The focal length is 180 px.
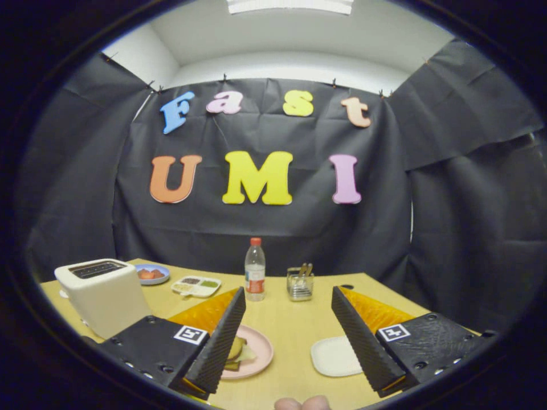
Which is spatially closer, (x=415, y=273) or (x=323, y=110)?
(x=415, y=273)

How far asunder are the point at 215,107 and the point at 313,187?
2.824 feet

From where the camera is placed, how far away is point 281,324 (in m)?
0.37

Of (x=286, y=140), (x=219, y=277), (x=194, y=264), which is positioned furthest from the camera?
(x=286, y=140)

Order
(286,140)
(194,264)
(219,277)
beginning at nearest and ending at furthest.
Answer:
(219,277) < (194,264) < (286,140)

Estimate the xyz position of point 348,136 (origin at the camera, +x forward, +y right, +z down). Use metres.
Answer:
(0.960, 0.436, -0.476)

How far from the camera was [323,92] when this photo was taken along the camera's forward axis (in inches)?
39.41

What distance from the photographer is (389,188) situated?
887 millimetres

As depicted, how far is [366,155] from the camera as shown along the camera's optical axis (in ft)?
3.03

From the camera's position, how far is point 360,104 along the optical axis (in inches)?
38.14

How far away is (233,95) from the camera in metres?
1.00

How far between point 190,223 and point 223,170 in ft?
1.21

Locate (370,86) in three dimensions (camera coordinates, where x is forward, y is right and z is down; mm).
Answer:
(1009, 735, -1110)

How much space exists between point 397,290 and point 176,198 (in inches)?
56.55

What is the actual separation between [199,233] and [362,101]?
1416 millimetres

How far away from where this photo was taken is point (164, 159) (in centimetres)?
94.2

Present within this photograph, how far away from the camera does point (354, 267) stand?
2.940ft

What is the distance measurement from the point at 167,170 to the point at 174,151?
14.0 cm

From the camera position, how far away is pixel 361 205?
0.93 meters

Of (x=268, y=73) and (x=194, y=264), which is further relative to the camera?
(x=268, y=73)

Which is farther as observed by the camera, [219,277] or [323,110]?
[323,110]

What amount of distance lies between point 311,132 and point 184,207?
2.845ft

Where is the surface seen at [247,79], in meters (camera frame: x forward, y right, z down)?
(1.014, -0.227, -1.045)
